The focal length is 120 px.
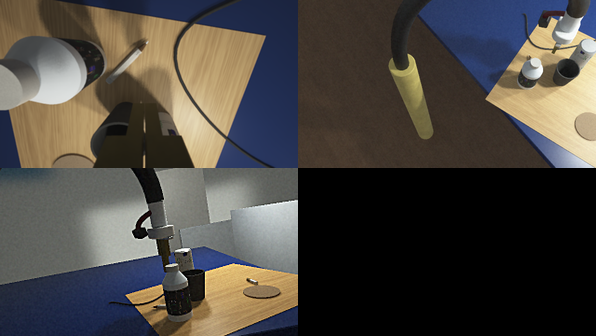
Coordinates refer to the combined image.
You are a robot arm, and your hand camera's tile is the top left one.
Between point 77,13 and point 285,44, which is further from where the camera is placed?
point 285,44

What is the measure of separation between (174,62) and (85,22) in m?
0.144

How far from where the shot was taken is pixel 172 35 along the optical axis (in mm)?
188

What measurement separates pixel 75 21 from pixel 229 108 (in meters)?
0.298

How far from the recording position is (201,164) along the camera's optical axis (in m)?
0.270

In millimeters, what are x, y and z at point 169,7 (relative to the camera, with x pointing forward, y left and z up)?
(178, -30, 110)

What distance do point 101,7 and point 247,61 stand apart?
24.7cm

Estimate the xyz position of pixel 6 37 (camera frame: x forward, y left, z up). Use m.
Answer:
(0.176, 0.205, 0.066)

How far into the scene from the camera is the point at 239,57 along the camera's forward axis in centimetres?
20.4

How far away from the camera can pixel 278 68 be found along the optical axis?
21.6cm

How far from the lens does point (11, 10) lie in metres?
0.166

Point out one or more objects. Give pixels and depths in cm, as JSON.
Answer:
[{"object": "bottle", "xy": [48, 70], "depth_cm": 9.0}, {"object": "pencil", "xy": [125, 63], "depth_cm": 18.7}]

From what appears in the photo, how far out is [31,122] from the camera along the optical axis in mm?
217

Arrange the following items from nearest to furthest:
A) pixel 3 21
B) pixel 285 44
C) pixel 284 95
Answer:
1. pixel 3 21
2. pixel 285 44
3. pixel 284 95

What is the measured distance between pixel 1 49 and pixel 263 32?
1.317 ft

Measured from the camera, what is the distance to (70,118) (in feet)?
0.719

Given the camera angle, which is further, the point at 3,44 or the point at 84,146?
the point at 84,146

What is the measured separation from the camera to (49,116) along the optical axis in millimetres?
216
